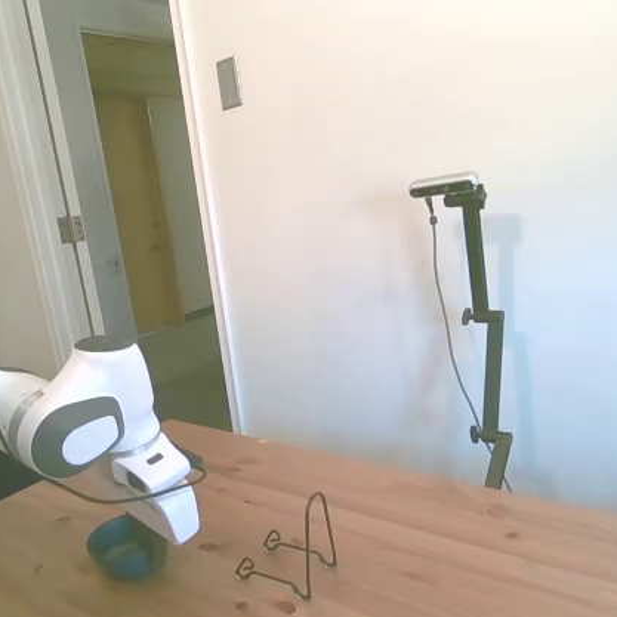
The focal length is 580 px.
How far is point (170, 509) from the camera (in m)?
0.69
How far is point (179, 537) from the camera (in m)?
0.70
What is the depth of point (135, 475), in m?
0.69
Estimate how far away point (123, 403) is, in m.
0.67
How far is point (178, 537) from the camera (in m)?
0.70
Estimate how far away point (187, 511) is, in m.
0.71
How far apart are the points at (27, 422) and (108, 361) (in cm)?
10.7
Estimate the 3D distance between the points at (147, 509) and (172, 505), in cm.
6.3
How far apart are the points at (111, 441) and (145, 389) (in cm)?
7.6
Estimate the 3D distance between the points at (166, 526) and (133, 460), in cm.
9.2
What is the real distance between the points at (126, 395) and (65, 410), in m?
0.08
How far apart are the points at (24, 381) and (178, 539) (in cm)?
26.4
